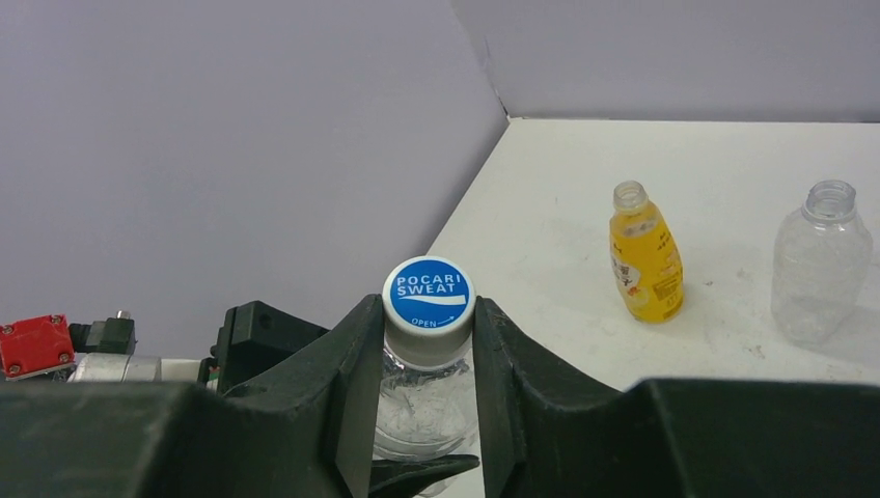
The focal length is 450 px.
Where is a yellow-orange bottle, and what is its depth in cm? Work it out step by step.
Pixel: (645, 259)
Edges: (611, 260), (674, 244)
Apparent size = sqrt((674 - 611)^2 + (260 - 244)^2) = 65 px
Physical size ≈ 6.5 cm
Depth = focal length * physical size / apparent size = 450 * 6.5 / 65 = 45.0 cm
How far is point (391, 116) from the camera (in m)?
0.730
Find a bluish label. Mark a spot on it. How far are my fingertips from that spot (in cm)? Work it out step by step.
Where the fingertips would meet: at (427, 303), depth ≈ 14.9 cm
Bluish label: at (429, 287), depth ≈ 13.9 cm
Ahead = object depth - fingertip depth = 13.9 - 14.9 = -1.0 cm
Right of the fingertips ≈ 0.1 cm
Down from the fingertips ≈ -0.6 cm
Straight-line distance = sqrt(ahead^2 + right^2 + down^2) = sqrt((-1.0)^2 + 0.1^2 + (-0.6)^2) = 1.2 cm
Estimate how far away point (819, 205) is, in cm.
34.5
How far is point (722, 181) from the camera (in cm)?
62.3
